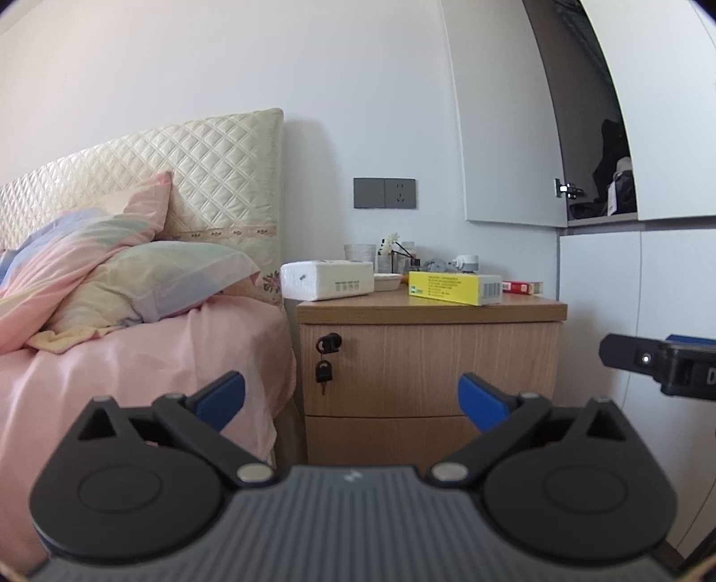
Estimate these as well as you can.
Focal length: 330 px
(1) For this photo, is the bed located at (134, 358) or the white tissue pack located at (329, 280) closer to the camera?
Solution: bed
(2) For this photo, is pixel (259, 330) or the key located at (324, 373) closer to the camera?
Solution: key located at (324, 373)
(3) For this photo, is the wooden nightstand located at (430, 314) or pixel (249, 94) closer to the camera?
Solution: wooden nightstand located at (430, 314)
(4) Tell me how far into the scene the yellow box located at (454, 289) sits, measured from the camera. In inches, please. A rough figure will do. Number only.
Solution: 18
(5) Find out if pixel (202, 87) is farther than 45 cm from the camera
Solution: yes
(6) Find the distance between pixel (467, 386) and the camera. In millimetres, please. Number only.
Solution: 125
